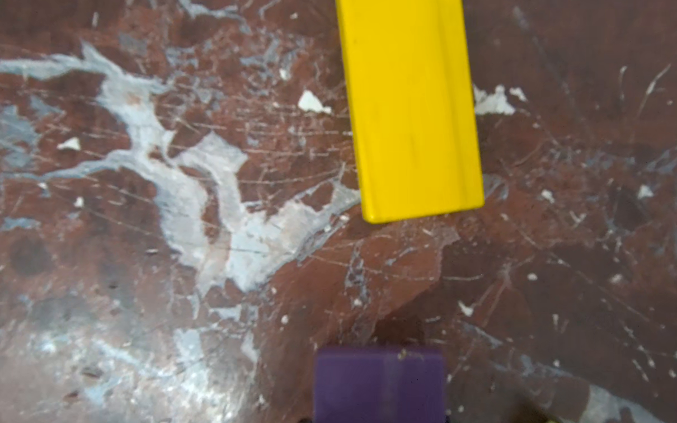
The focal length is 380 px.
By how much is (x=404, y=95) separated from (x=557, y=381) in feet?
0.286

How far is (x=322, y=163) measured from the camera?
0.338 ft

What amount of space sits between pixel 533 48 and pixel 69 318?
0.141 m

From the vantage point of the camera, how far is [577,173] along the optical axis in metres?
0.102

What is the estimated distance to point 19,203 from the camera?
10.4 cm

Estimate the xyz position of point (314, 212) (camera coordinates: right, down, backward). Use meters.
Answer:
(-0.006, 0.000, -0.103)

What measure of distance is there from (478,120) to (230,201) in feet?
0.232

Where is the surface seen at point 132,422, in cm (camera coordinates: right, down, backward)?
(-5.3, 5.1, -10.4)

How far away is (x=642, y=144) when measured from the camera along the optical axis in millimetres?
102

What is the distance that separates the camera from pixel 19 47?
4.08 inches

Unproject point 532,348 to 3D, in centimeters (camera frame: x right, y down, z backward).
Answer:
(5.6, 3.7, -10.2)

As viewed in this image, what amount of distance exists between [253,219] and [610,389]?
0.112 m

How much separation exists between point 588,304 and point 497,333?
28 millimetres

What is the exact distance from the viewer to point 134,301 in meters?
0.103

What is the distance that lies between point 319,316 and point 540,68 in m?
0.090

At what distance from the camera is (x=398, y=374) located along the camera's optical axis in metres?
0.087

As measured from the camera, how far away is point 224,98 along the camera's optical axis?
4.06 inches

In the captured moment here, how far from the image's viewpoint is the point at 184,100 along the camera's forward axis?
0.339 feet
